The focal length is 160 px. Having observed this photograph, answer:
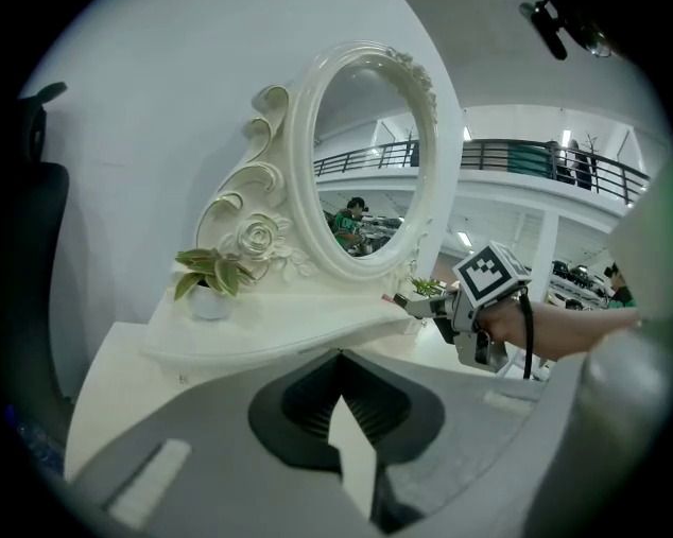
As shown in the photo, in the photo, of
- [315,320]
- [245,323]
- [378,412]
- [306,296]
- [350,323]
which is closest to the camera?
[378,412]

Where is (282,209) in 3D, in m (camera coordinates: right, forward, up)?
(-0.085, 0.240, 0.095)

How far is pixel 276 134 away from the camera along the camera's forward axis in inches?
7.31

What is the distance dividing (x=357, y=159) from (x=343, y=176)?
0.652 m

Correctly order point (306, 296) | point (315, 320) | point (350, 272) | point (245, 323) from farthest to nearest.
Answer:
point (350, 272) > point (306, 296) > point (315, 320) > point (245, 323)

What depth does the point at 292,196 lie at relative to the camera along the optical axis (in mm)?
232

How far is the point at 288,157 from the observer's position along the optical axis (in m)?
0.204

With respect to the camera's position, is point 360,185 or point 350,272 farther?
point 360,185

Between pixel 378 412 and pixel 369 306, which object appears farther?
pixel 369 306

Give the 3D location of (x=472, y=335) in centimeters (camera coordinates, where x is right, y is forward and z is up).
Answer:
(18.1, 16.5, -8.9)

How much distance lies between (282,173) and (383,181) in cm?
389.8

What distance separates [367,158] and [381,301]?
15.611ft

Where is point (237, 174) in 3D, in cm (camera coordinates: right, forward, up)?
(-13.4, 17.9, 12.8)

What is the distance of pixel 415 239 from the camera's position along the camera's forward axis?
1.693 feet

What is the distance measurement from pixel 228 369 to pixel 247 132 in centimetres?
30.7

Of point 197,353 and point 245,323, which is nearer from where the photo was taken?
point 197,353

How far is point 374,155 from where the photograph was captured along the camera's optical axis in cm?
381.3

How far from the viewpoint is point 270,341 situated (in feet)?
0.531

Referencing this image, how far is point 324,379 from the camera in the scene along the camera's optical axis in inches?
3.27

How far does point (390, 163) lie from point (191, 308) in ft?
15.467

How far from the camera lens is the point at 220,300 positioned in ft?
0.480

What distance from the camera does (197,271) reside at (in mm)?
130

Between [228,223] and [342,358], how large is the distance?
22.3 centimetres
